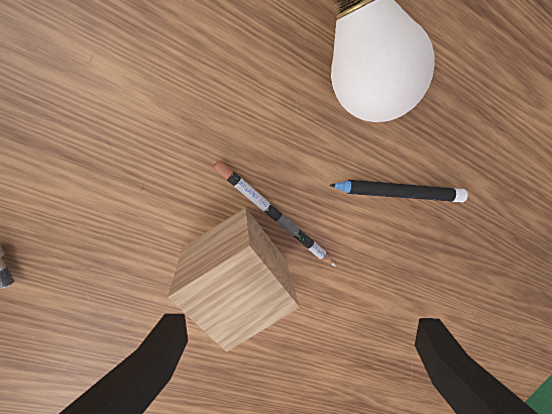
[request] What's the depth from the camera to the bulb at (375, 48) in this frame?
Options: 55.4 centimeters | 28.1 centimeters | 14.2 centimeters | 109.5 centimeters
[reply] 14.2 centimeters
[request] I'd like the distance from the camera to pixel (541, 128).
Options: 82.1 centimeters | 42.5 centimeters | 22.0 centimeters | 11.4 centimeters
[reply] 22.0 centimeters
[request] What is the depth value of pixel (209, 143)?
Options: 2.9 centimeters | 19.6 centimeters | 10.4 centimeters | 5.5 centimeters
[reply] 19.6 centimeters
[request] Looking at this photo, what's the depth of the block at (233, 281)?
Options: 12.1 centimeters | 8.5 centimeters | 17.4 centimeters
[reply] 17.4 centimeters
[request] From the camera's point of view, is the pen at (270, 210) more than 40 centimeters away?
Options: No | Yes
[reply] No
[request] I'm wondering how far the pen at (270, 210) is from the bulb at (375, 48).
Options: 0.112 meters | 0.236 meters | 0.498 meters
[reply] 0.112 meters
